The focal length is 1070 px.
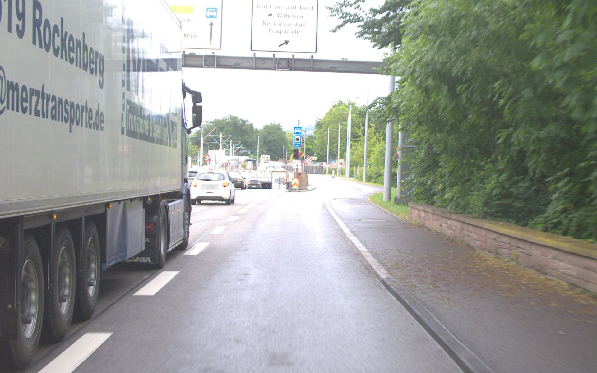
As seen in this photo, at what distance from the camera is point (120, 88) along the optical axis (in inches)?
437

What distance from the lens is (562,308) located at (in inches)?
442

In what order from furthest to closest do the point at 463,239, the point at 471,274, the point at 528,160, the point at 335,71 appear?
the point at 335,71
the point at 463,239
the point at 528,160
the point at 471,274

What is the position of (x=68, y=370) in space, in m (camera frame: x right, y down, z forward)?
(-1.71, 1.40, 8.02)

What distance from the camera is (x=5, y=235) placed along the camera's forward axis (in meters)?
6.83

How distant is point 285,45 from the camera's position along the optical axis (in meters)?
41.5

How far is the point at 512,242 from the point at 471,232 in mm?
3576

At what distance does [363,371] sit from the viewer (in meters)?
8.14

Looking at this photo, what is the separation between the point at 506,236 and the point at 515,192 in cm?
235

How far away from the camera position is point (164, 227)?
15.5 m

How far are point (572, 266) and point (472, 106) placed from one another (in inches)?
300

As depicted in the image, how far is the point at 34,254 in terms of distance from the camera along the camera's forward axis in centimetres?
786

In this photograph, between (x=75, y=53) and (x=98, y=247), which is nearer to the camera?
(x=75, y=53)

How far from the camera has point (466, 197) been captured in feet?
75.3

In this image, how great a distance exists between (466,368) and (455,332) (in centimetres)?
148

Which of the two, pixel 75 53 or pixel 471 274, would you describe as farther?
pixel 471 274

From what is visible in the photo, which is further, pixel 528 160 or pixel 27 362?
pixel 528 160

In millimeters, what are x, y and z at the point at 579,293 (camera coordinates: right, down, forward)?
(3317, 1290, 12499)

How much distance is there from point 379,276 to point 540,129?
3.70m

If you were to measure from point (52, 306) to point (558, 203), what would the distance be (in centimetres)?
1251

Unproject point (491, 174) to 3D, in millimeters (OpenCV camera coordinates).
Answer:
(3581, -148, 19536)

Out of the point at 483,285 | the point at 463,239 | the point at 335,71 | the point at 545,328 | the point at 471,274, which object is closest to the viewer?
the point at 545,328

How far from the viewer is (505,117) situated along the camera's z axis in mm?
20456
